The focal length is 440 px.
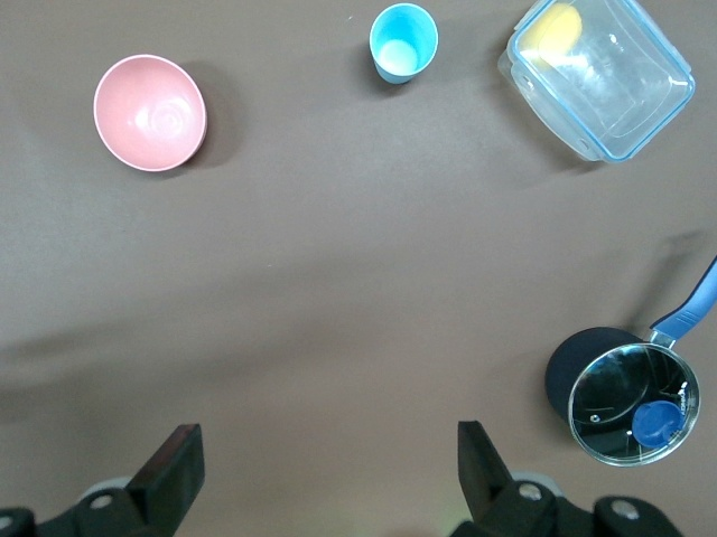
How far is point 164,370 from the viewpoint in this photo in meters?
0.633

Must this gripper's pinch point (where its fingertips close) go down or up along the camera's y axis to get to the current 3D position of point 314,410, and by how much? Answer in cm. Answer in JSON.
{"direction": "down", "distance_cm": 14.9}

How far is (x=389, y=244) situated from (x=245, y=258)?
20.0cm

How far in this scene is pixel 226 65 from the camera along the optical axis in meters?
0.558

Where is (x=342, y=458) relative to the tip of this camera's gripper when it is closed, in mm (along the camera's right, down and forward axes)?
(-18, 228, 496)

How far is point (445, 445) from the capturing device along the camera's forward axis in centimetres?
65.8

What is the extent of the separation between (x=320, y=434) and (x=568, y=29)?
0.631 meters

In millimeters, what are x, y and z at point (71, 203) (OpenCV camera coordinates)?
(-398, -92, 589)

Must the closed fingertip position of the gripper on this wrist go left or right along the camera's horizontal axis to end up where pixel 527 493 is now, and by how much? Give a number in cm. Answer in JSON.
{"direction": "right", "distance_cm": 5.0}

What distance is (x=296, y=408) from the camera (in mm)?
644

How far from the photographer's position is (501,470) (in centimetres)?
11.6

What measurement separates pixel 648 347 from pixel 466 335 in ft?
0.742

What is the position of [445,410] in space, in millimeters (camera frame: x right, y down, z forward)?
(126, 209, 647)

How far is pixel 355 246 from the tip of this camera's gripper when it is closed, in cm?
44.8

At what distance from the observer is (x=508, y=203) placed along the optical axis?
1.944ft

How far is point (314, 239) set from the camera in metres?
0.600

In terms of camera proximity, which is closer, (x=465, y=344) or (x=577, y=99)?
(x=577, y=99)

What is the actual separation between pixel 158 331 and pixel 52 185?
245 mm

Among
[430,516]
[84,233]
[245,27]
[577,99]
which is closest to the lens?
[577,99]

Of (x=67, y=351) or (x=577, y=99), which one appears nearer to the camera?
(x=577, y=99)

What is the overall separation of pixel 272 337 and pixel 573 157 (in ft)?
1.591

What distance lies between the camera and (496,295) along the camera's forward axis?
2.020ft

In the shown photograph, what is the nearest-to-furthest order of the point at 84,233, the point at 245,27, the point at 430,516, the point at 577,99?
the point at 577,99 < the point at 245,27 < the point at 84,233 < the point at 430,516

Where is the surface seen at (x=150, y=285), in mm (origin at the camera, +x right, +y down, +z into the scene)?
(-297, 22, 610)

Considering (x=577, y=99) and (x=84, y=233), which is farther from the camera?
(x=84, y=233)

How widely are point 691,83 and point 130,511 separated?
66.0cm

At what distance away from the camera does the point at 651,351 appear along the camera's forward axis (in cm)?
55.0
